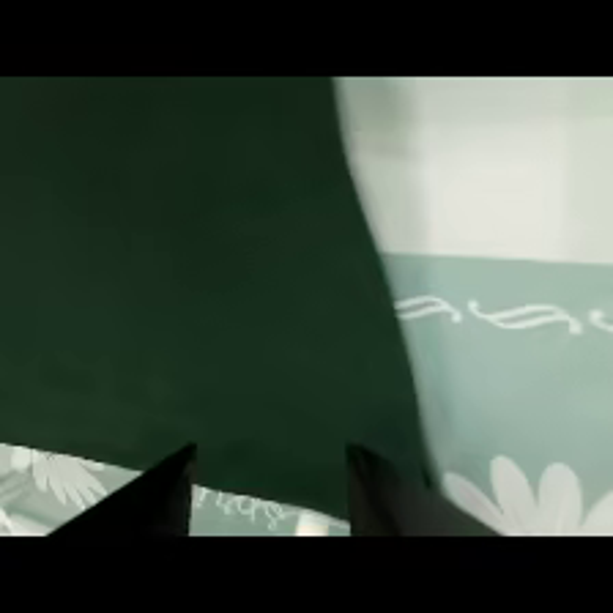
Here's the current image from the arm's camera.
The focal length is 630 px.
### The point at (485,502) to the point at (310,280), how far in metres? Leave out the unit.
0.114

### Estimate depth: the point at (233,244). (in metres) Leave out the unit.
0.253

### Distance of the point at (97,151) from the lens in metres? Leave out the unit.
0.263

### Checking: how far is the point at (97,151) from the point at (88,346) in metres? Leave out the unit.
0.116

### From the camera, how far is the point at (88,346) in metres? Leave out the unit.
0.341

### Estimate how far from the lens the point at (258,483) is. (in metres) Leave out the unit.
0.326

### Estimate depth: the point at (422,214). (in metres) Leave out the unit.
0.205

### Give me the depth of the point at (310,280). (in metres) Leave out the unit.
0.242

